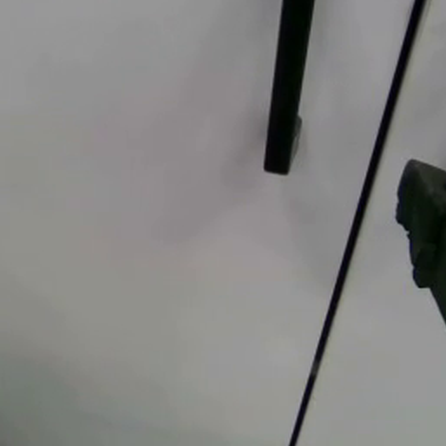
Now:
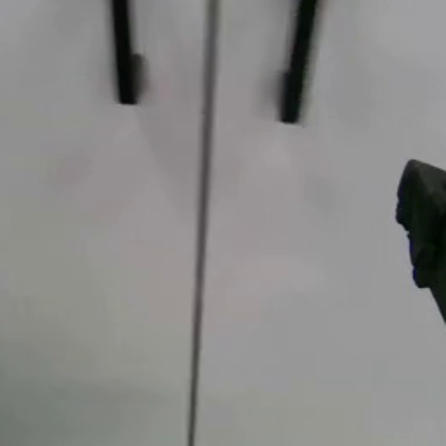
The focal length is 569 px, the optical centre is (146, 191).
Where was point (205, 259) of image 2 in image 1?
[332, 344]
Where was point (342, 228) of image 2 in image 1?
out of view
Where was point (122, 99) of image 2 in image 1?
[266, 166]
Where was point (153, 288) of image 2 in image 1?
[264, 364]
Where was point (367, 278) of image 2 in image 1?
out of view
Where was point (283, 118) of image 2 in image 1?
out of view
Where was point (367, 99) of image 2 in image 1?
out of view
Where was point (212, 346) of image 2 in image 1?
[321, 433]
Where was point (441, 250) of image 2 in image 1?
on the gripper
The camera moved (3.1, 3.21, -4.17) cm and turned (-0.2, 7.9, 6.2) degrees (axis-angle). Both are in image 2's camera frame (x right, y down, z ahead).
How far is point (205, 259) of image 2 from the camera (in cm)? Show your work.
Match in image 1: (332, 344)
Lens distortion: small
With the camera's turn undone = (332, 344) rotated by (0.2, -7.9, -6.2) degrees = (263, 320)
Shift in y = 320 - 259 = 61 px
Pixels from centre = 320 - 191 = 129 px
Depth = (focal length × move down - pixels from centre × move ahead) / shift = (569 × 3.21 - 129 × (-4.17)) / 61 = (1826.49 - (-537.93)) / 61 = 2364.42 / 61 = 38.8 cm
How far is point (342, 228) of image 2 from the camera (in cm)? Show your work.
Match in image 1: out of view, so can't triangulate
Depth ≈ 34.4 cm
